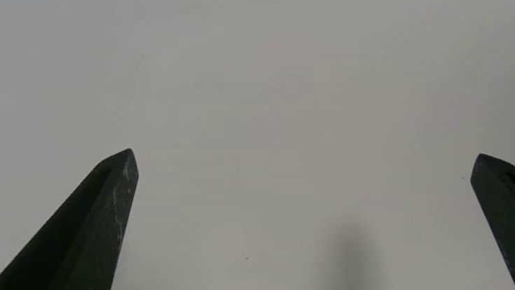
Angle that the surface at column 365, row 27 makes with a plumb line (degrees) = 90
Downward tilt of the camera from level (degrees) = 56
